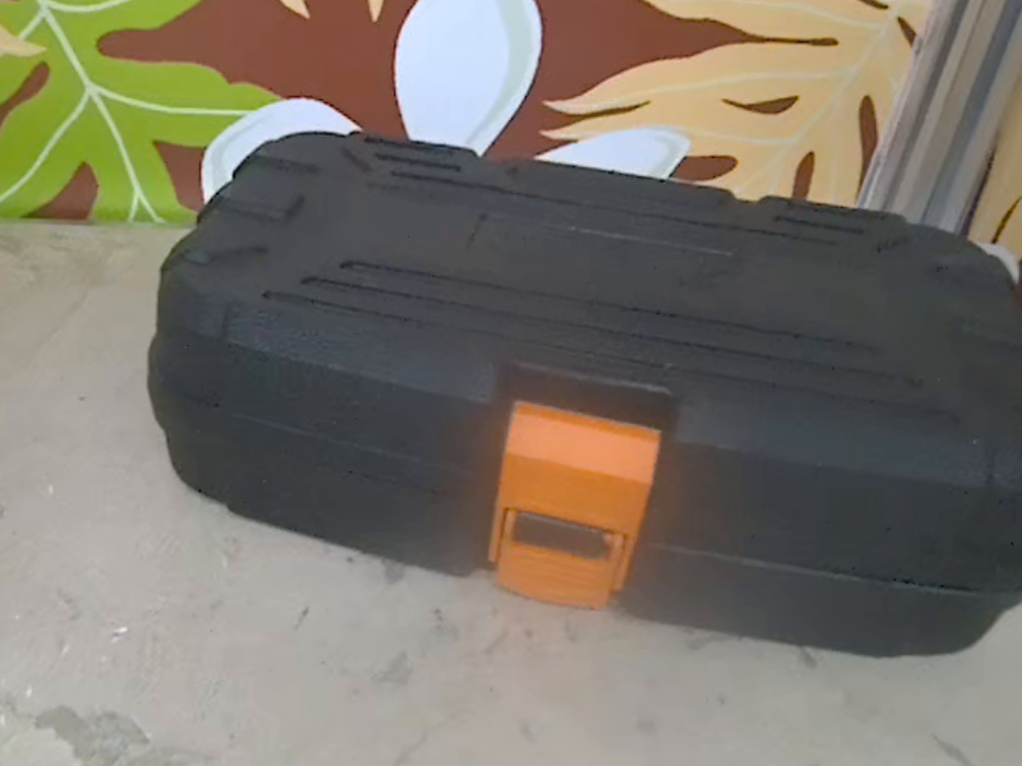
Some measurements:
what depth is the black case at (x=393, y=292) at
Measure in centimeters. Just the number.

27.8

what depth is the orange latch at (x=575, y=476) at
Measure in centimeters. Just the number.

25.2

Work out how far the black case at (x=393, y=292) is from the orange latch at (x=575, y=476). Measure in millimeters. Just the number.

69

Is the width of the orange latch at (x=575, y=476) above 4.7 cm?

no

